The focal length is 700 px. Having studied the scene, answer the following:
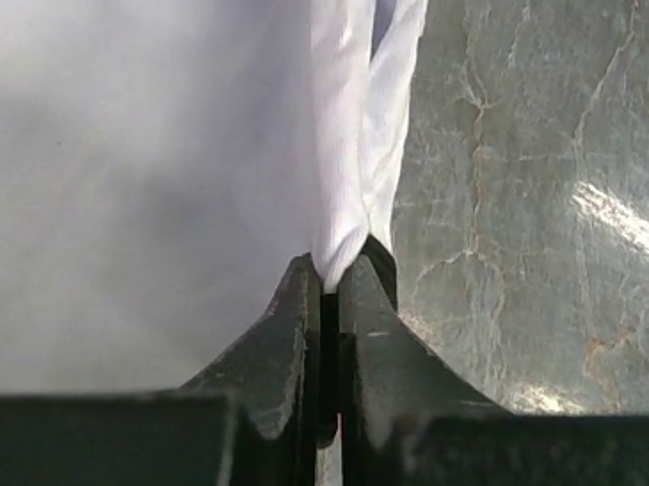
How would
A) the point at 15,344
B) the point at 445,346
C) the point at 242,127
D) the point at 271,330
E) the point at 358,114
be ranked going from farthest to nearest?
1. the point at 445,346
2. the point at 242,127
3. the point at 15,344
4. the point at 358,114
5. the point at 271,330

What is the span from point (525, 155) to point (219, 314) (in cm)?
12.8

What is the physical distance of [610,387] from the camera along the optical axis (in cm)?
25.0

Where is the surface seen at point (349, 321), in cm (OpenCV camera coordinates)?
(0.4, 1.2, 10.6)

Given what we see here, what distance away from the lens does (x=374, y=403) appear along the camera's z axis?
0.077 m

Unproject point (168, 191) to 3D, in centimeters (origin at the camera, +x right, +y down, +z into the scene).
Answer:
(-4.1, -1.4, 18.2)

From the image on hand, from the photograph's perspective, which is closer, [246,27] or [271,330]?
[271,330]

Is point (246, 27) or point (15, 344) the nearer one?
point (15, 344)

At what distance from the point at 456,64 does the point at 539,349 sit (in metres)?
0.102

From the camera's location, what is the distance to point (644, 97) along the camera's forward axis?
277mm

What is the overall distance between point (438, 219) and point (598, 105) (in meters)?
0.090

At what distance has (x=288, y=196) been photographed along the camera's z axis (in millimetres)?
187

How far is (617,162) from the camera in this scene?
10.47 inches

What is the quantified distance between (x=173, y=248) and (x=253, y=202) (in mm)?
24

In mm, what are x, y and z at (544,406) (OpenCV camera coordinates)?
(74, 55, 238)

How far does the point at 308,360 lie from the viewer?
3.73 inches

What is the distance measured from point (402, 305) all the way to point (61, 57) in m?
0.121

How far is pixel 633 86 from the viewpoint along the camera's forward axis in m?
0.275

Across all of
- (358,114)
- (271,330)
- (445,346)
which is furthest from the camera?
(445,346)

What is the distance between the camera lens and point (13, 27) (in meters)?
0.167

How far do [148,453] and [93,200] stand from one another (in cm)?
15.0

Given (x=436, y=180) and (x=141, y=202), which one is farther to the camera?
(x=436, y=180)

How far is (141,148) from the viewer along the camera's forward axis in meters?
0.180
